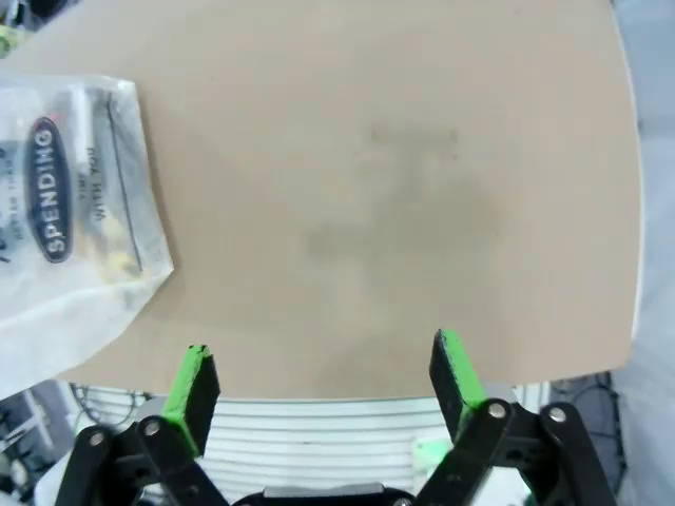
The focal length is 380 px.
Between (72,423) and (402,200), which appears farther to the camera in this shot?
(72,423)

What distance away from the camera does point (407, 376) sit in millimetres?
437

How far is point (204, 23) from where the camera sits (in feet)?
1.201

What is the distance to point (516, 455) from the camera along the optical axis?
89mm

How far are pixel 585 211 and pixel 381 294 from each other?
0.819ft

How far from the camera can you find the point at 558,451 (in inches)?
2.97

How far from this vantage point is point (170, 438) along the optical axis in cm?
8.4

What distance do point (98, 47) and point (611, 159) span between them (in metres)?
0.653

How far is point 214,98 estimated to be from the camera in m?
0.387

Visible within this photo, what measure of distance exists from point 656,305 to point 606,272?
0.950 m

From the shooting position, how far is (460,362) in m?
0.112

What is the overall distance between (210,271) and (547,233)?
386 millimetres

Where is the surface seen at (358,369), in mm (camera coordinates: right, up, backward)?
(24, -131, -444)

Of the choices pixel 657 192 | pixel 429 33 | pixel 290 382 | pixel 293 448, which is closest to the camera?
pixel 429 33

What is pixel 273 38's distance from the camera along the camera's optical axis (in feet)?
1.187

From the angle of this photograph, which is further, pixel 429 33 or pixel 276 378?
pixel 276 378

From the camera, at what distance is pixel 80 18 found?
0.383 meters

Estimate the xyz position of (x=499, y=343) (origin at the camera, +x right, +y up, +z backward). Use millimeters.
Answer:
(187, -97, -412)

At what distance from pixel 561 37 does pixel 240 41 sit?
0.352 metres

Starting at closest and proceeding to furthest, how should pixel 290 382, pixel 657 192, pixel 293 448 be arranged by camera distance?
pixel 290 382
pixel 293 448
pixel 657 192

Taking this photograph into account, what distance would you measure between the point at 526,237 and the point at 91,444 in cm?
40.8

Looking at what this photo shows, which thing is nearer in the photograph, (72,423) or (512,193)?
(512,193)

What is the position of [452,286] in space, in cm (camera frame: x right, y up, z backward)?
(12.4, -2.9, -40.2)
